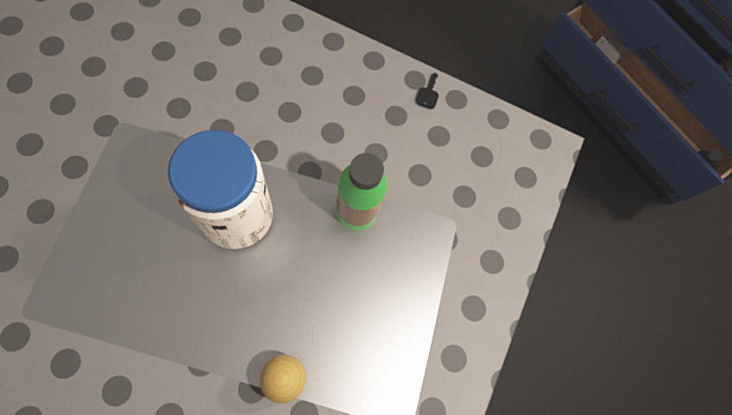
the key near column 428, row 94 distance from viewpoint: 58.3 centimeters.
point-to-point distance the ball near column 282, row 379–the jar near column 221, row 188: 17.8 centimeters.
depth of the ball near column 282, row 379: 43.0 centimeters.
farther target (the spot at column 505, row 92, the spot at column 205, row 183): The spot at column 505, row 92.
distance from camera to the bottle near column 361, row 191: 43.2 centimeters.
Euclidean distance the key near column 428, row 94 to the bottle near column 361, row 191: 20.9 centimeters.
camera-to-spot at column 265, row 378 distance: 43.4 centimeters.
